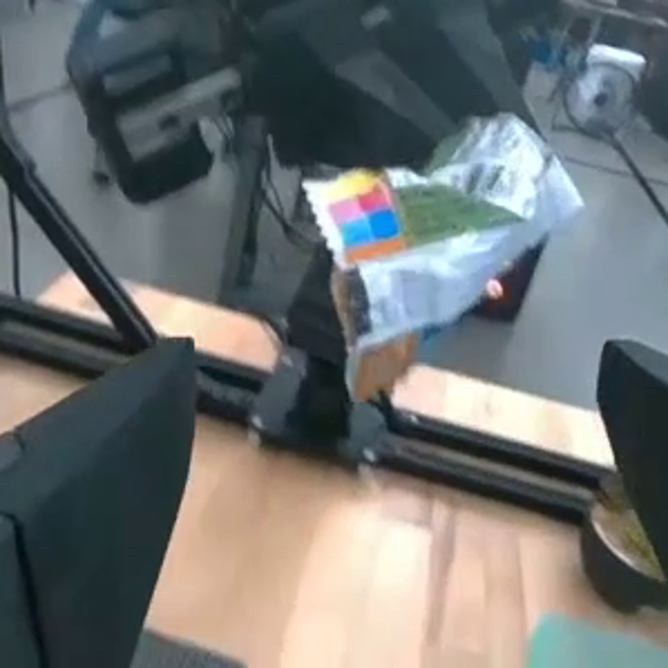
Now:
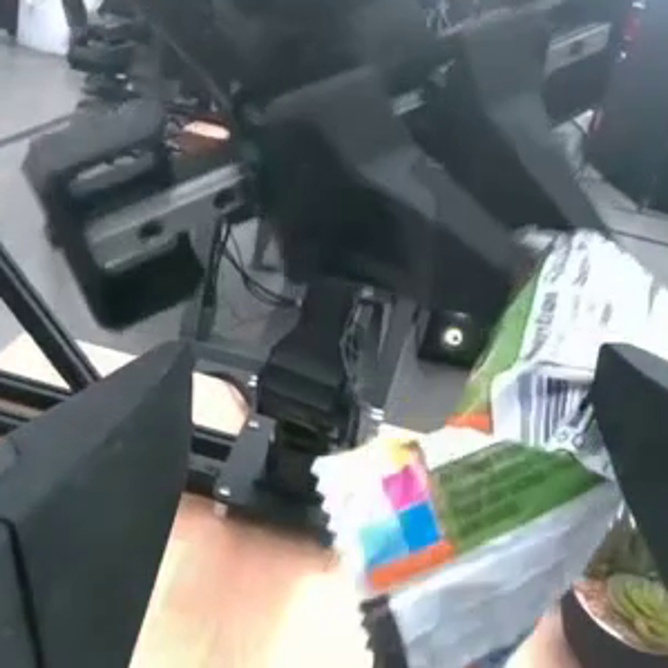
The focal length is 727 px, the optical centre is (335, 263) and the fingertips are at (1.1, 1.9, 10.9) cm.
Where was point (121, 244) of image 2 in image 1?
[146, 133]
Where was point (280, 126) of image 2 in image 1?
[271, 34]
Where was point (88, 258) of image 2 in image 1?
[120, 145]
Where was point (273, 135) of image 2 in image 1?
[266, 41]
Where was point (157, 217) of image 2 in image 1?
[174, 111]
